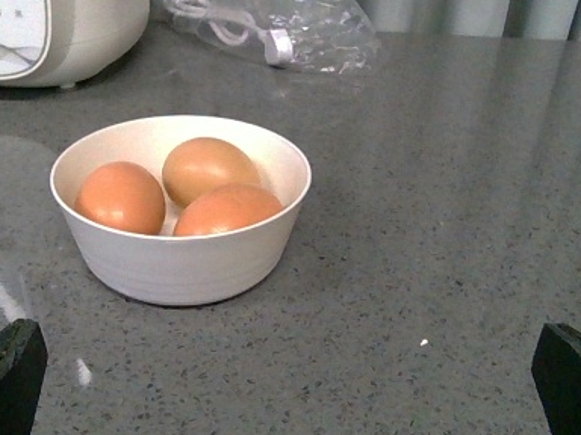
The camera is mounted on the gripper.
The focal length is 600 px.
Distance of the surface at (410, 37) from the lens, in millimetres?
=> 691 millimetres.
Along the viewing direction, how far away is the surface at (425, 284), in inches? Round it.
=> 12 inches.
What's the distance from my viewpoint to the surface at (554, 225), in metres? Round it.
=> 0.35 metres.
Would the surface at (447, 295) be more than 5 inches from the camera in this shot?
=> Yes.
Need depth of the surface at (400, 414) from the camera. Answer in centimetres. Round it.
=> 23 centimetres.
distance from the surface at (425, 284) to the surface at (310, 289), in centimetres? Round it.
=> 6 centimetres.
